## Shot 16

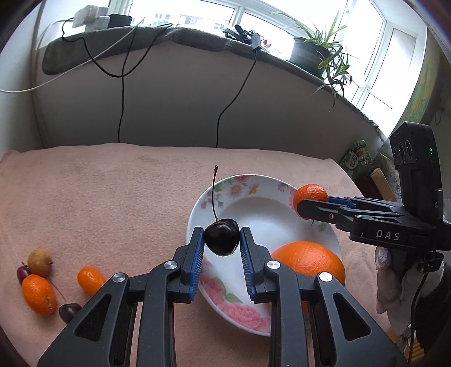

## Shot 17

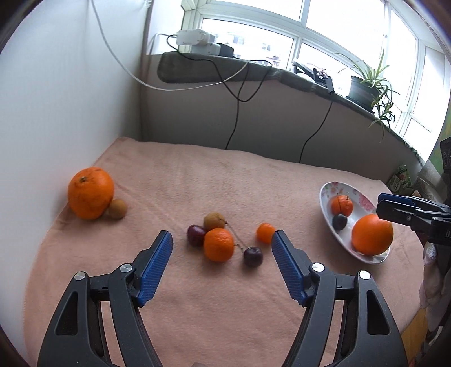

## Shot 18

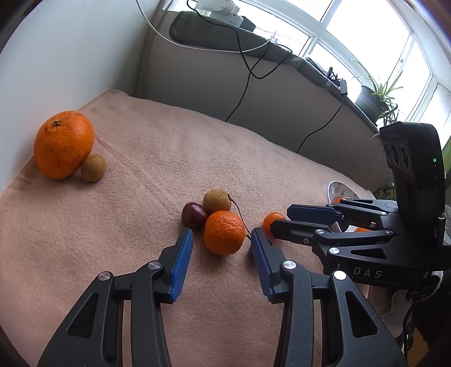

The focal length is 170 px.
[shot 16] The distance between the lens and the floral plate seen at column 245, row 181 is 0.204 meters.
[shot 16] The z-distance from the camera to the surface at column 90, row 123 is 0.289 meters.
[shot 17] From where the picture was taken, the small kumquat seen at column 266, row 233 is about 0.200 meters away.
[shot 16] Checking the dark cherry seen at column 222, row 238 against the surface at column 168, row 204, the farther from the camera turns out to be the surface at column 168, row 204.
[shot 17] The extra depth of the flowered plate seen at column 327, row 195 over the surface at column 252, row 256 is 0.093 meters.
